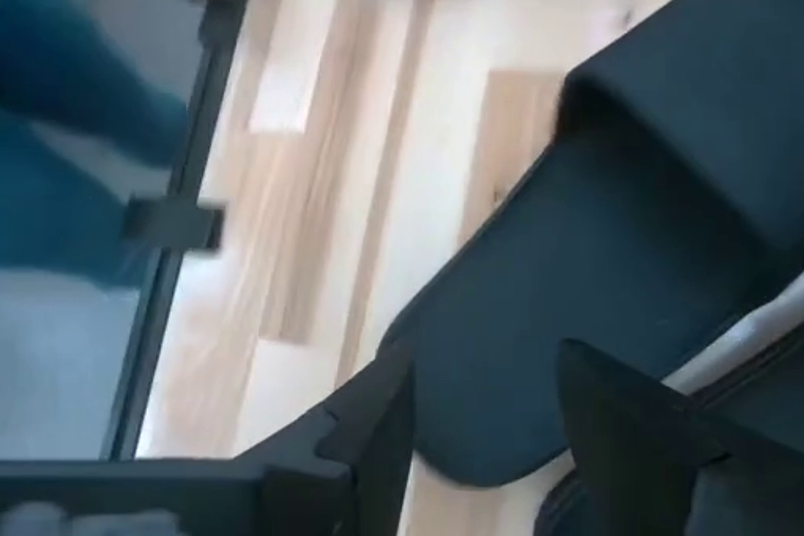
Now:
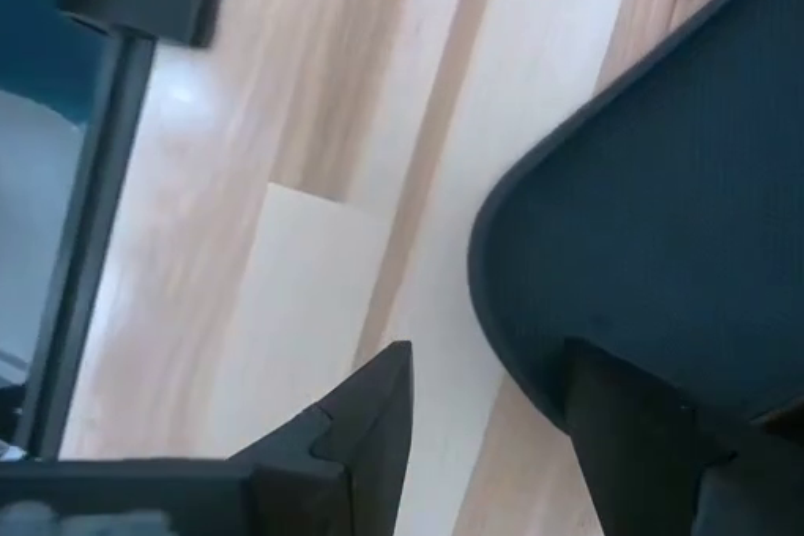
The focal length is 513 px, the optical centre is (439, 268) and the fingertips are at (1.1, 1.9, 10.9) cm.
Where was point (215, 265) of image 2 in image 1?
[223, 397]
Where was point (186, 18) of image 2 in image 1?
[202, 236]
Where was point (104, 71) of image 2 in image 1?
[148, 277]
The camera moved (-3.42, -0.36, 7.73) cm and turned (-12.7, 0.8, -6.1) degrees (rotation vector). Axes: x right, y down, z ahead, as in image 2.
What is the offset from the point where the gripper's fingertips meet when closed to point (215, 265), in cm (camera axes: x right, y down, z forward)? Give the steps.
Match in image 1: (223, 397)
Lens distortion: small
With the camera's turn undone = (223, 397) rotated by (12.7, -0.8, 6.1) degrees = (214, 258)
Shift in y = 258 - 265 = -7 px, too small to triangulate
Depth by eye ~ 15.8 cm
Right of the camera = (x - centre x) * depth / focal length = (215 - 439) * 15.8 / 513 = -6.9 cm
Down from the camera = (y - centre y) * depth / focal length = (265 - 268) * 15.8 / 513 = -0.1 cm
Offset = (right, down, depth) - fingertips = (-6.9, -0.1, 15.8) - (1.1, 1.9, 10.9) = (-8.0, -2.0, 4.9) cm
Would closing now pinch that exact spot? no
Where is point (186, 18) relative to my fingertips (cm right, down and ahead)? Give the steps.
Match in image 1: (202, 236)
Lens distortion: small
With the camera's turn undone = (202, 236) rotated by (12.7, -0.8, 6.1) degrees = (193, 91)
Shift in y = 91 - 18 = 73 px
Pixels from centre = 91 - 268 = -177 px
Depth = (focal length * move down - pixels from centre * move ahead) / shift = (513 * (-0.36) - (-177) * 7.73) / 73 = (-184.68 - (-1368.21)) / 73 = 1183.53 / 73 = 16.2 cm
Right of the camera ~ -8.1 cm
Down from the camera ~ -8.0 cm
Offset = (right, down, depth) - fingertips = (-8.1, -8.0, 16.2) - (1.1, 1.9, 10.9) = (-9.2, -9.9, 5.3) cm
Would closing now pinch that exact spot? no
